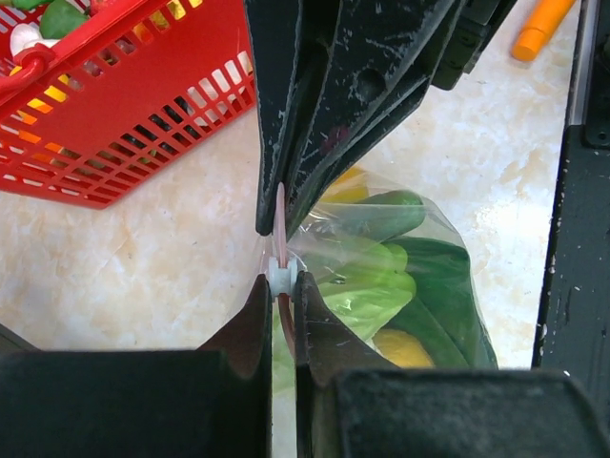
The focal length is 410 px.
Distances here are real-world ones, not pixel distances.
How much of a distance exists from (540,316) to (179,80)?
40.1 centimetres

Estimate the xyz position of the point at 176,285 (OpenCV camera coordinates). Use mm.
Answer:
(-146, 65, 463)

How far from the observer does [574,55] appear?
44.4 cm

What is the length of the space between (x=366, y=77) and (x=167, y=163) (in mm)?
425

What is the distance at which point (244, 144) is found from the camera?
48.7cm

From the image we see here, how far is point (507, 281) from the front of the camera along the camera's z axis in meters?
0.405

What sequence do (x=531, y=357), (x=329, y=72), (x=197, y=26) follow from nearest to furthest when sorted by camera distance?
(x=329, y=72) → (x=197, y=26) → (x=531, y=357)

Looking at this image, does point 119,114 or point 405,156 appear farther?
point 405,156

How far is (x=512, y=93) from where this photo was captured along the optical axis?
445 mm

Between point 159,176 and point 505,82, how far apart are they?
40.8 cm

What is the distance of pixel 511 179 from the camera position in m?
0.426

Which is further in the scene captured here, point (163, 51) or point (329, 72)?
point (163, 51)

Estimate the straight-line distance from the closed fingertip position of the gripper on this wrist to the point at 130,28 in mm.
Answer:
231

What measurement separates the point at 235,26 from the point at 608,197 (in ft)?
1.252

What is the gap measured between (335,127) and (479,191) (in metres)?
0.358

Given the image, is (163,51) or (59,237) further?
(59,237)

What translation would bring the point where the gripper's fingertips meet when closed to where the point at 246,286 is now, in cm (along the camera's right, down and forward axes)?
(-5.8, 4.4, 30.0)

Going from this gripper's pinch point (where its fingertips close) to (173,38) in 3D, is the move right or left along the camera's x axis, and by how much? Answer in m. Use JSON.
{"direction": "left", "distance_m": 0.097}

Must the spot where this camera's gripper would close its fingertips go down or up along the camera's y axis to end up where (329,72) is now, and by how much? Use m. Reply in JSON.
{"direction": "up", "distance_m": 0.058}

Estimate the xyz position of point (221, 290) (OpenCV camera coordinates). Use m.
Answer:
(-0.093, 0.068, 0.453)

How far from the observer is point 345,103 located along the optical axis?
0.348 ft

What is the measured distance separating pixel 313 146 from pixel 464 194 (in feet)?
1.145

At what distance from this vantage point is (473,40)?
0.115 m

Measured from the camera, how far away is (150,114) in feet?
1.265

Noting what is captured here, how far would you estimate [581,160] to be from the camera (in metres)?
0.415

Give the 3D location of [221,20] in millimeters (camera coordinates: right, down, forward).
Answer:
(-69, -171, 334)

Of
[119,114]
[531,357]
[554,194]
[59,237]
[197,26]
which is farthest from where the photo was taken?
[59,237]
